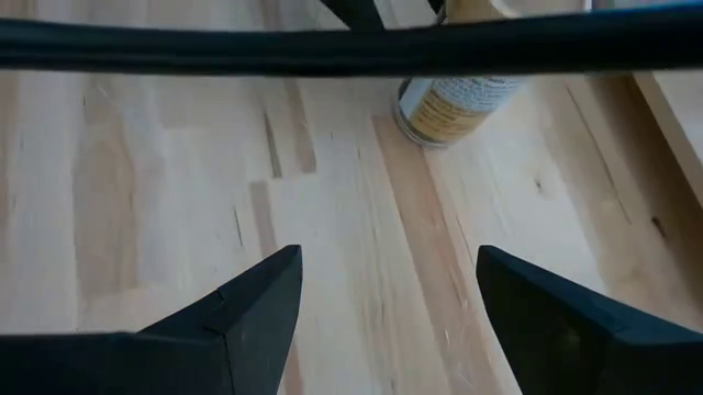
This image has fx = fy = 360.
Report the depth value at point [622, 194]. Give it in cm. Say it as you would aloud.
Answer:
twenty-seven centimetres
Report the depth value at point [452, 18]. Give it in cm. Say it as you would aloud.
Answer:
sixteen centimetres
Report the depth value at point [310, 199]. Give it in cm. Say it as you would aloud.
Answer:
twenty-one centimetres
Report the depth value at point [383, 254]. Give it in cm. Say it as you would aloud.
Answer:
twenty-one centimetres
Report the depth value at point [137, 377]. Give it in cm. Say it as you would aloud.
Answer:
four centimetres
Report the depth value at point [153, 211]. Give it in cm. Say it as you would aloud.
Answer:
nineteen centimetres
